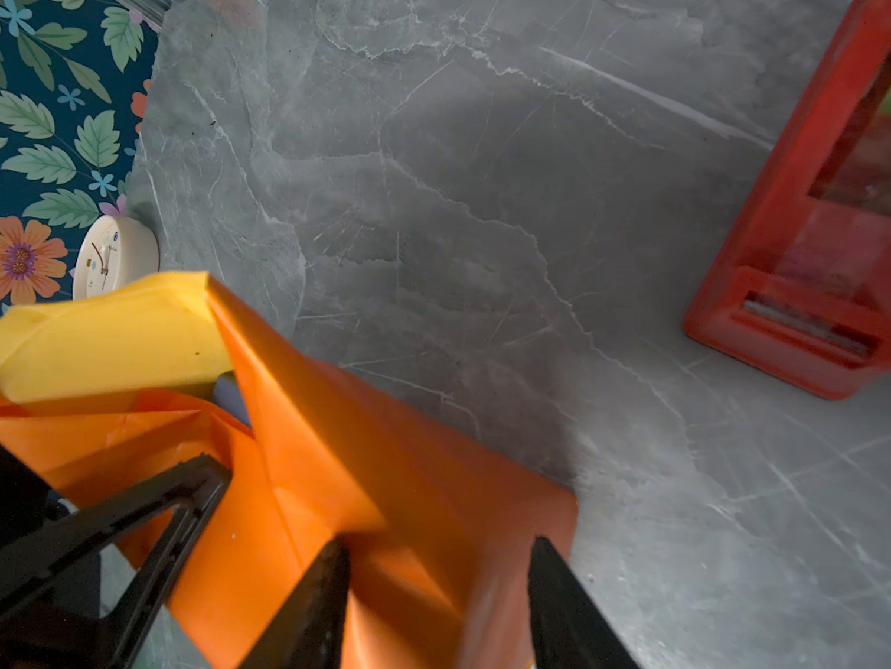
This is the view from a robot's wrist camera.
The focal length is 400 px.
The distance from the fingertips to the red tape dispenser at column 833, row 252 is 5.9 inches.
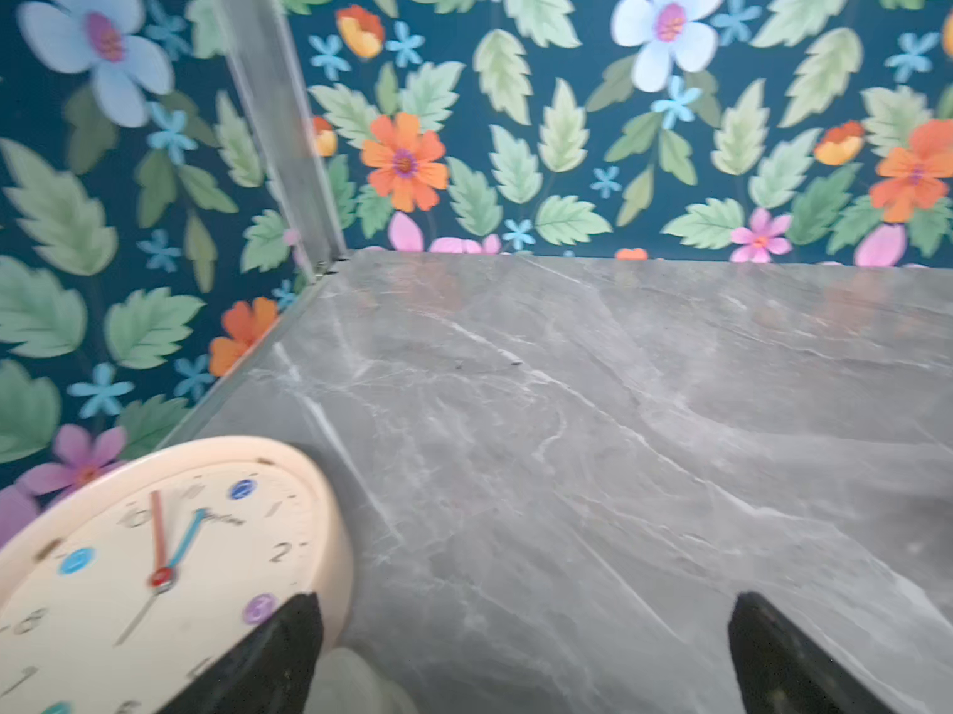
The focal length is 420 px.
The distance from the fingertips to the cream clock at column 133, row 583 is 7.1 inches.
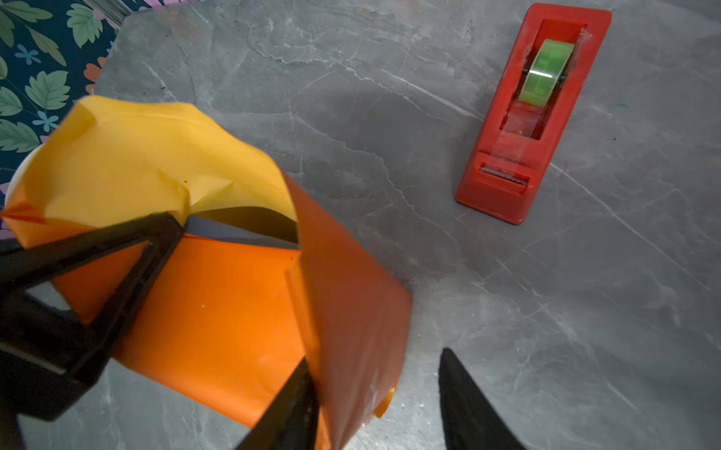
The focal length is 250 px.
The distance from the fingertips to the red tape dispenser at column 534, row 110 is 8.0 inches.
